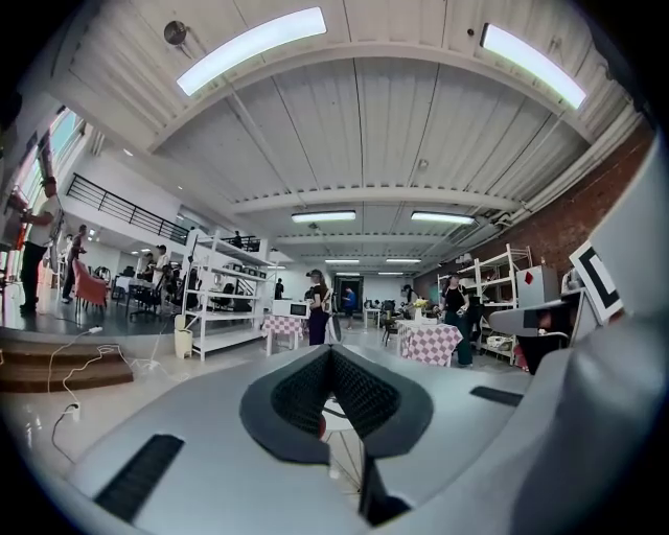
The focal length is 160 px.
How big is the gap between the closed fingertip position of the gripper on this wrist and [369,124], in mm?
2066

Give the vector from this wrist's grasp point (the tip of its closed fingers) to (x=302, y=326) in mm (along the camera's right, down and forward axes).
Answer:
(-402, 806, 2135)

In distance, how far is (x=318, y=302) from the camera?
238.8 centimetres

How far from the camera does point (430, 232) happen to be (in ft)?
12.254

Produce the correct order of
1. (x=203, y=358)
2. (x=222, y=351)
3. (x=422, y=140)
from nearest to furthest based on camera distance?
(x=422, y=140)
(x=203, y=358)
(x=222, y=351)

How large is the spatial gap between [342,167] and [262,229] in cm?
283.9

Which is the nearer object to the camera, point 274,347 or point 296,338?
point 296,338

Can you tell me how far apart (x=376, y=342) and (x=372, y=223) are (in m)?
3.049

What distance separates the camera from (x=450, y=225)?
3.214 meters

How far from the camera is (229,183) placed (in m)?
2.299

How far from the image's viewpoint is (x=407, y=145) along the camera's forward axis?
4.963ft

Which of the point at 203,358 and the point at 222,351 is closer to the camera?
the point at 203,358

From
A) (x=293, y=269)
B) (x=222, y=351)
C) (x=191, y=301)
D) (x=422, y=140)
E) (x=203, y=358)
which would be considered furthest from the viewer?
(x=293, y=269)

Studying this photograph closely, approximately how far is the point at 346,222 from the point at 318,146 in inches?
81.46

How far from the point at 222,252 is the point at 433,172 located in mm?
3922

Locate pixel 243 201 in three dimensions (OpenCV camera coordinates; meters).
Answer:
(-1.754, -1.383, 2.842)

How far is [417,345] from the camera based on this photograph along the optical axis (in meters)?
1.544

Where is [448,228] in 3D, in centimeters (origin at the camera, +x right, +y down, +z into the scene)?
(302.9, -102.8, 337.0)

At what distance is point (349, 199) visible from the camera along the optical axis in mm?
2409

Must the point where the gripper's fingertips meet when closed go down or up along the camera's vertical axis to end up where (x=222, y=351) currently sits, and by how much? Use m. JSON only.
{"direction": "down", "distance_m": 1.371}

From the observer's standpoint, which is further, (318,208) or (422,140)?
(318,208)

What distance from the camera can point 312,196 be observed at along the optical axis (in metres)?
2.510

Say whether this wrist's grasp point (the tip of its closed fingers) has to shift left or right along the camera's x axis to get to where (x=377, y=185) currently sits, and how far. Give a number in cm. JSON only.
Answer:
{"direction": "right", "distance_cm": 77.8}

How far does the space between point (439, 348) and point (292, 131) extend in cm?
302.5

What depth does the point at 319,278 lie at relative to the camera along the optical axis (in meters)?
2.521

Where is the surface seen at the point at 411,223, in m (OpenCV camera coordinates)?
(1.944, -1.086, 3.412)

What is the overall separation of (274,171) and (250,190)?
0.747 metres
